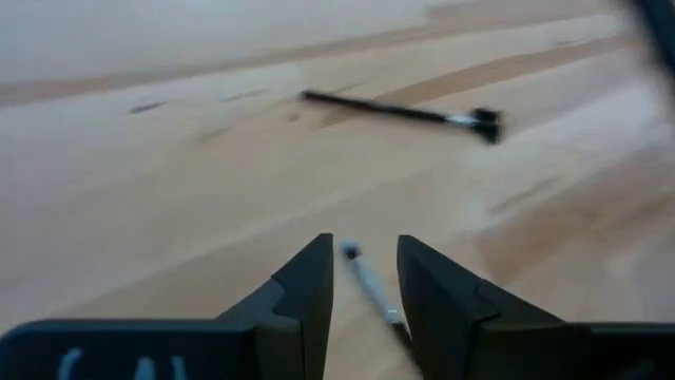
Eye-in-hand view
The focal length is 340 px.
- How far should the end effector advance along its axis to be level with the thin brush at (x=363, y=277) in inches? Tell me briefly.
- 2.2 inches in the pointing direction.
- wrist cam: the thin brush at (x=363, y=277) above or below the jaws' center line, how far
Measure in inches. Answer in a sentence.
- It's 1.8 inches down.
